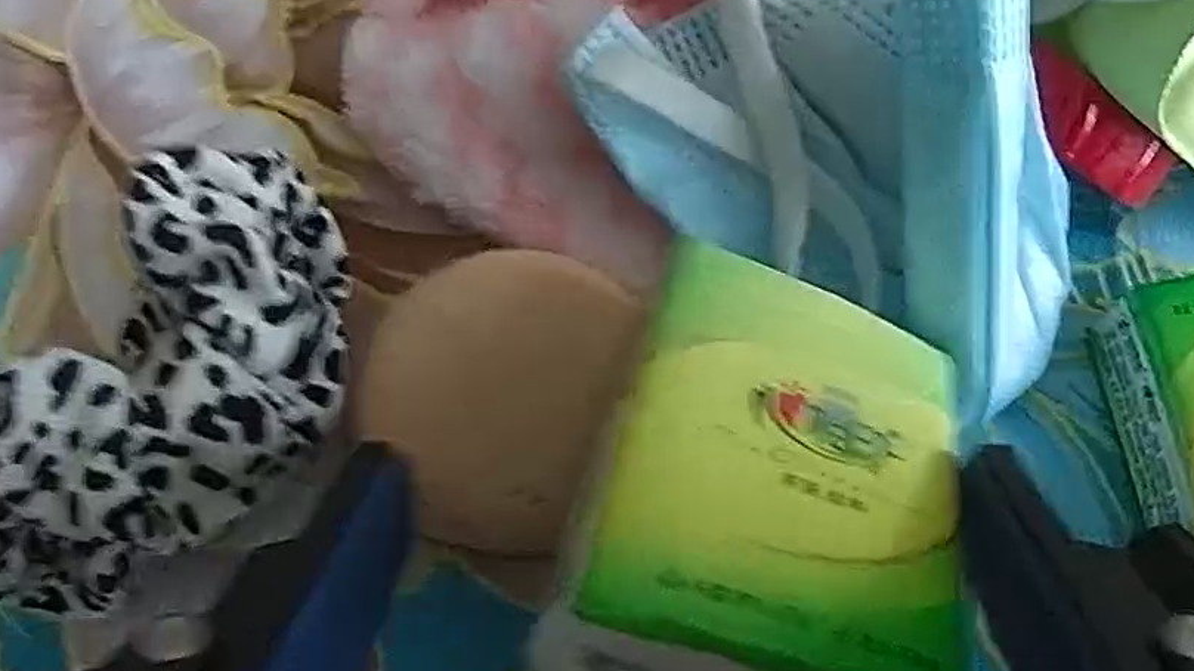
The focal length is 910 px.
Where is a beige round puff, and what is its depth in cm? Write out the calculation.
Location: (488, 404)
Edge pixels: (423, 537), (546, 253)
Size in the image = √((546 − 423)² + (537 − 253)²) = 309 px
Real size ≈ 5.0 cm
Distance = focal length × real size / size in the image = 910 × 5.0 / 309 = 14.7 cm
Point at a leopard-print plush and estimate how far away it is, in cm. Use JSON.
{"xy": [163, 387], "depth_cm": 10.9}
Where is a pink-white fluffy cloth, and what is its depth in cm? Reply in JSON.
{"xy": [531, 3], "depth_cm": 15.1}
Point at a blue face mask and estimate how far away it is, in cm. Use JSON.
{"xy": [915, 123], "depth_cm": 12.4}
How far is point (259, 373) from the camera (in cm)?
11.5
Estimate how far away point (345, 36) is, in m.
0.188
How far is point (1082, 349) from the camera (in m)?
0.166
